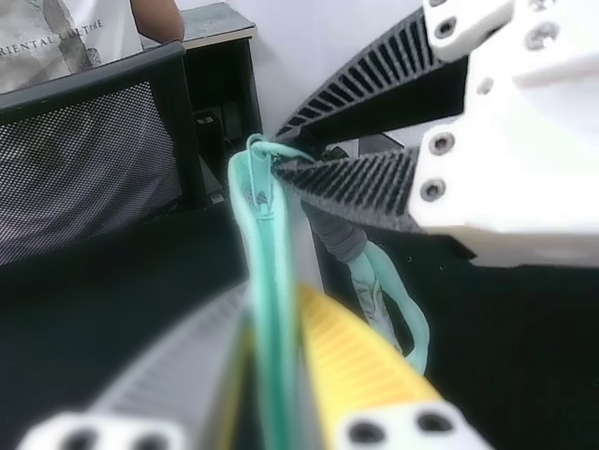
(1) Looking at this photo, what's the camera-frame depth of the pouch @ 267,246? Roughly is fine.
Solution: 0.12m
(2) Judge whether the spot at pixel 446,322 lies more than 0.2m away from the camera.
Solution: yes
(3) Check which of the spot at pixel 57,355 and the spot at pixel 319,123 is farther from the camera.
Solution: the spot at pixel 57,355
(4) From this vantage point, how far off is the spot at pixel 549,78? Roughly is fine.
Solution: 0.08m
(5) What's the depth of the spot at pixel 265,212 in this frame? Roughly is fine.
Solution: 0.13m
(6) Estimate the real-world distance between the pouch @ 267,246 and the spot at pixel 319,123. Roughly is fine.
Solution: 0.05m
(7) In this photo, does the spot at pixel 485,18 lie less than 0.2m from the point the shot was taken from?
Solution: yes
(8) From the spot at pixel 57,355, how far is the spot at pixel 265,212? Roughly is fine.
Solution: 0.30m
